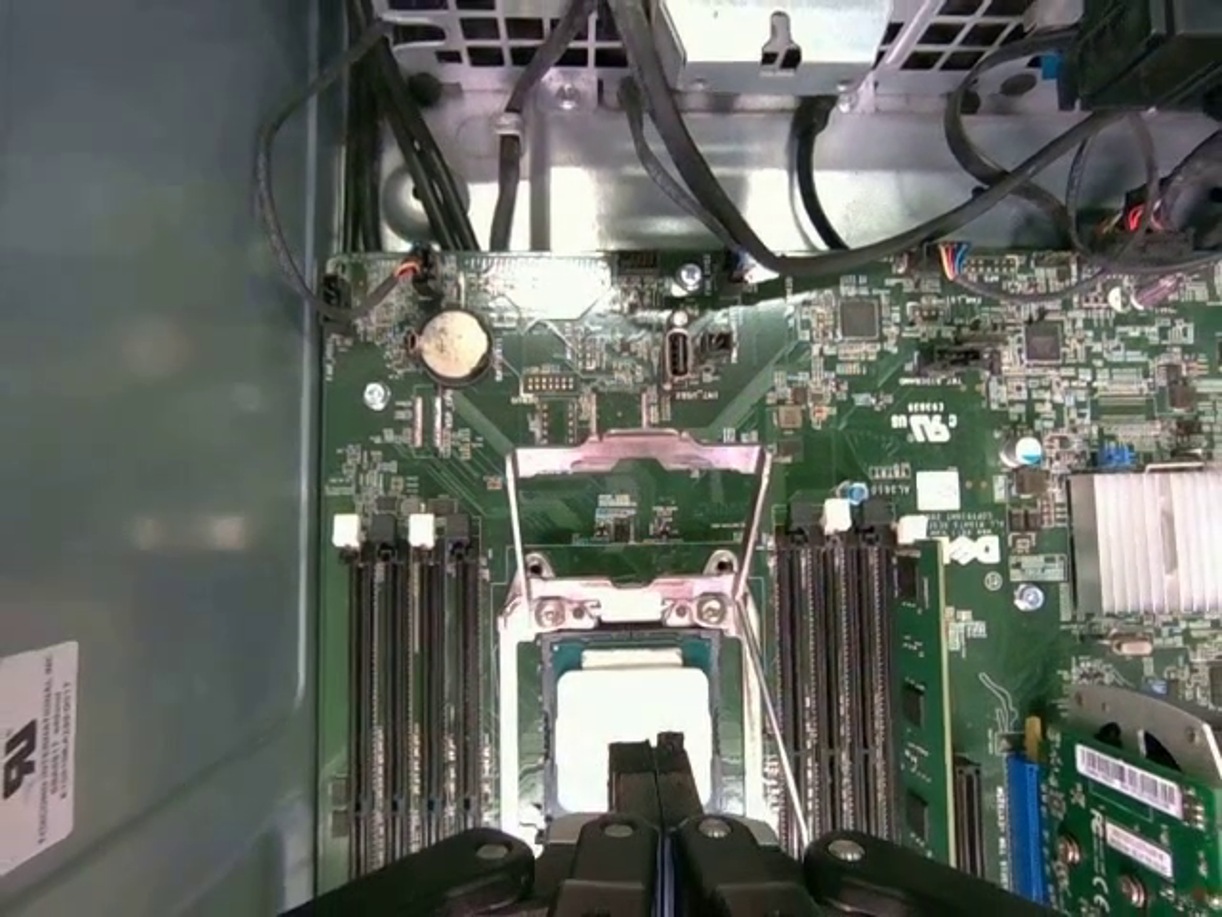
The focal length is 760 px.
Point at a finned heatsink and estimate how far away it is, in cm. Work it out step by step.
Location: (1148, 530)
Opposite edges: (1145, 474), (1145, 614)
Size in pixels = 614 - 474 = 140 px
Physical size ~ 4.1 cm
Depth = focal length * physical size / size in pixels = 760 * 4.1 / 140 = 22.3 cm
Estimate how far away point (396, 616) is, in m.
0.217
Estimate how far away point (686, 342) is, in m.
0.217
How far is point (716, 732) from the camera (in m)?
0.217
